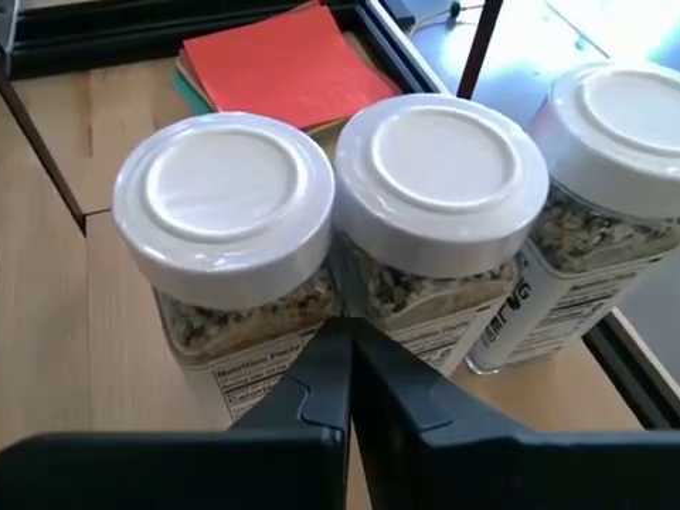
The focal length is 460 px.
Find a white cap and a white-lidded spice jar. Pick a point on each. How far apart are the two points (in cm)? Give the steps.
White cap: pixel (223, 197), depth ≈ 8.8 cm
White-lidded spice jar: pixel (639, 133), depth ≈ 10.0 cm
Difference across the image ≈ 9.0 cm
Depth difference = 10.0 - 8.8 = 1.2 cm
Straight-line distance = √(difference across the image² + depth difference²) = √(9.0² + 1.2²) = 9.1 cm
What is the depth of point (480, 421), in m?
0.060
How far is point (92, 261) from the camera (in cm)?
20.9
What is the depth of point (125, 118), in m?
0.339
